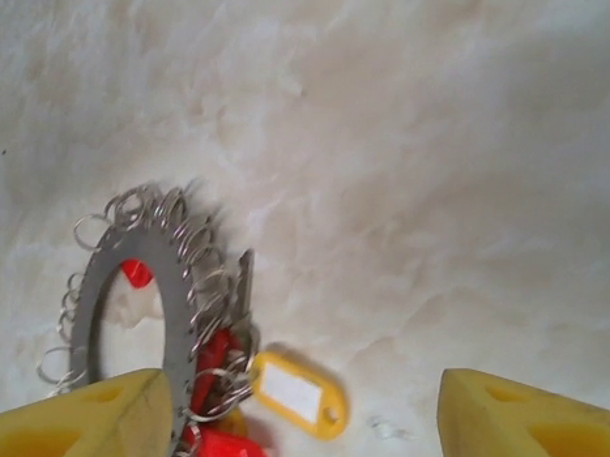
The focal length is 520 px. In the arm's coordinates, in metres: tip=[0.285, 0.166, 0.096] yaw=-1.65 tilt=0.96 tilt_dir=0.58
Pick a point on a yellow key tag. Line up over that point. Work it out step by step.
Yellow key tag: pixel (291, 389)
Where the gripper would land: (493, 367)
Gap right in the picture ≈ -0.080 m
Gap up in the picture ≈ -0.010 m
Picture right, in the arm's axes = (cos(yaw), sin(yaw)) = (cos(-1.65), sin(-1.65)) = (-0.079, -0.997)
Picture up, in the arm's axes = (-sin(yaw), cos(yaw)) = (0.997, -0.079)
Move = gap right × picture right + gap up × picture up = -0.080 × (-0.079, -0.997) + (-0.010) × (0.997, -0.079) = (-0.004, 0.081) m
New position = tip + move = (0.285, 0.166) + (-0.004, 0.081) = (0.281, 0.247) m
Distance to move = √((-0.004)² + 0.081²) = 0.081 m
Lined up before moving (within 0.02 m)? 0.081 ≥ 0.02, so no
